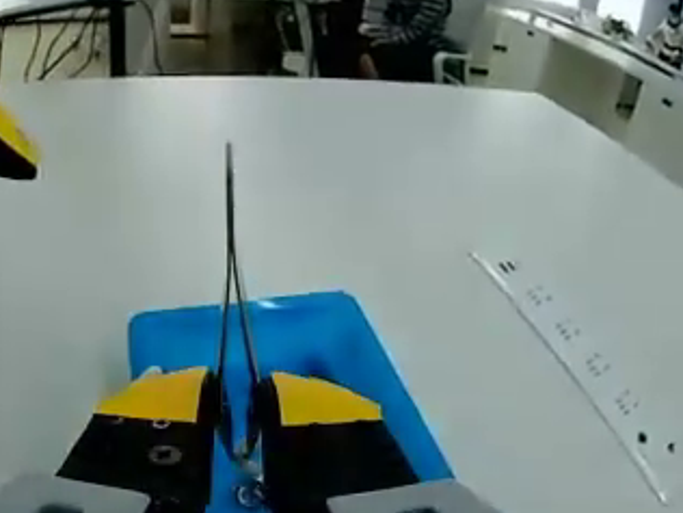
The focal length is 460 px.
0.2 m: is the surface at (307,260) farther than that from the camera? Answer: Yes.
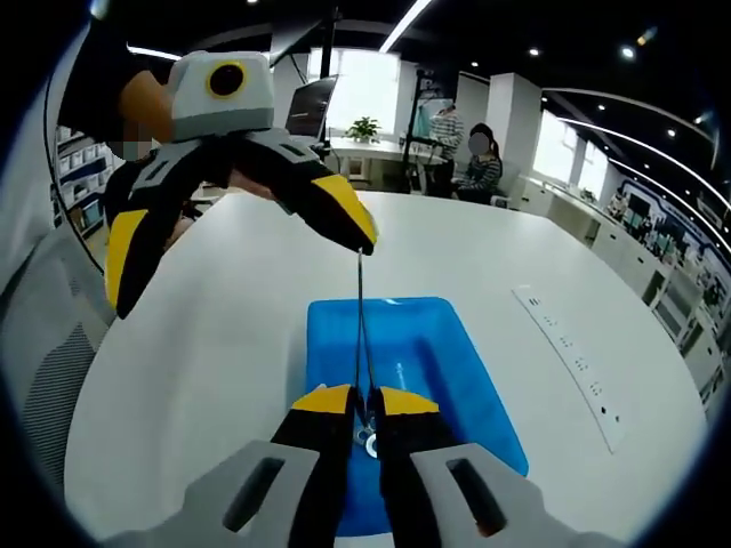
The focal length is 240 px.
0.099 m: is the surface at (398,434) farther than that from the camera? Answer: No.
